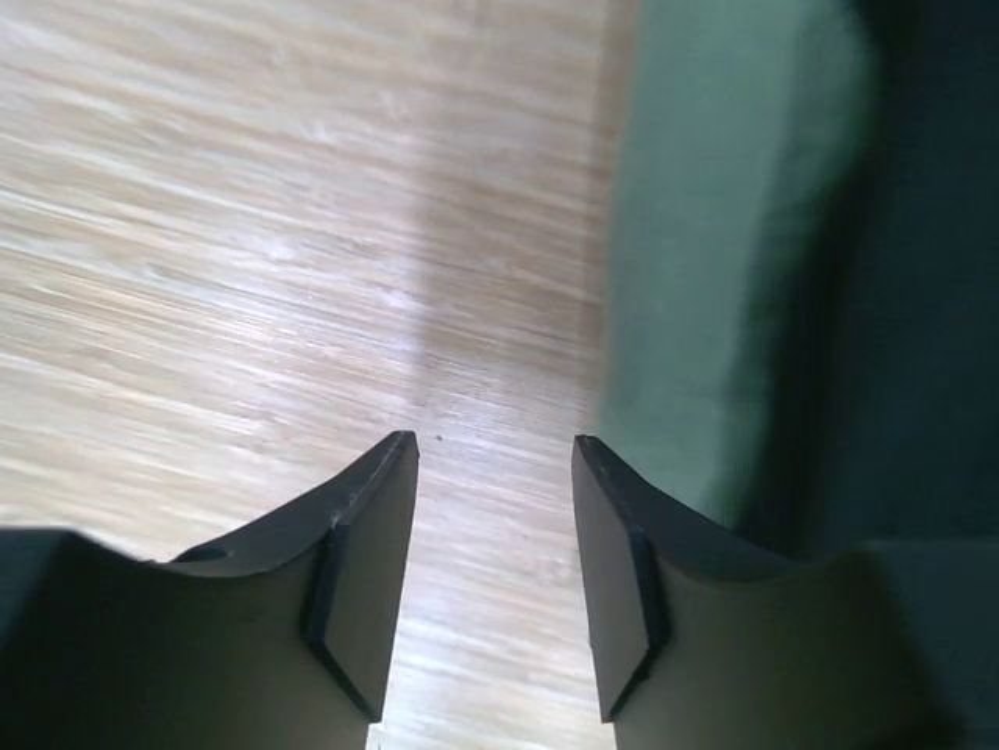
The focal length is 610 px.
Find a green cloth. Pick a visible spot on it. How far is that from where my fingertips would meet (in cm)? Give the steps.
Where the fingertips would meet: at (490, 448), depth ~ 14.9 cm
Green cloth: at (751, 97), depth ~ 15.4 cm
Ahead = object depth - fingertip depth = 15.4 - 14.9 = 0.5 cm
Right of the fingertips ~ 6.6 cm
Down from the fingertips ~ -8.8 cm
Straight-line distance = sqrt(ahead**2 + right**2 + down**2) = sqrt(0.5**2 + 6.6**2 + (-8.8)**2) = 11.0 cm
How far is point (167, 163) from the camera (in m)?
0.17
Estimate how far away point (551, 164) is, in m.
0.16
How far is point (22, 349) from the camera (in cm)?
19.9
